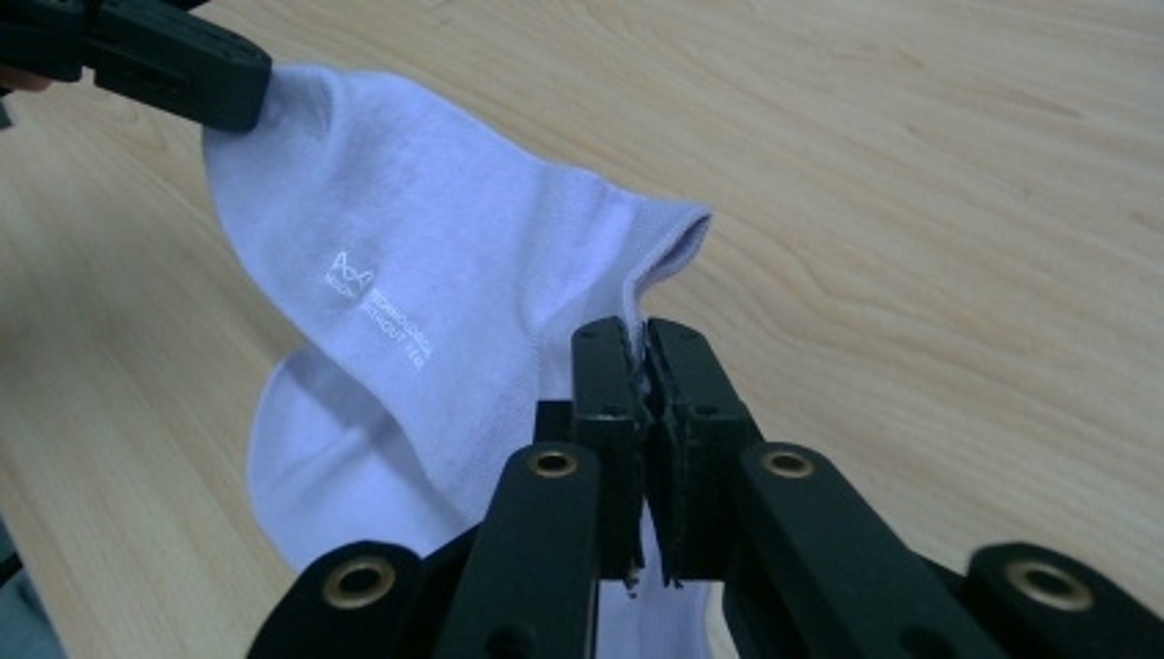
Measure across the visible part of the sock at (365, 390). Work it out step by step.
True size ≈ 14.4 cm
Opposite edges: (293, 560), (480, 124)
Size in the image = √((480 - 293)² + (560 - 124)²) = 474 px
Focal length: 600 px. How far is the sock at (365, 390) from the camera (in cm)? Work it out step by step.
Depth = focal length · true size / size in the image = 600 · 14.4 / 474 = 18.2 cm
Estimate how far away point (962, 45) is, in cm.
30.7
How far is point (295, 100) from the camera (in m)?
0.178
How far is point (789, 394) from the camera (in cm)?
19.9
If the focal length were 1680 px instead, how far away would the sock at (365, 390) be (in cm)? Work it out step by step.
Depth = focal length · true size / size in the image = 1680 · 14.4 / 474 = 51.0 cm
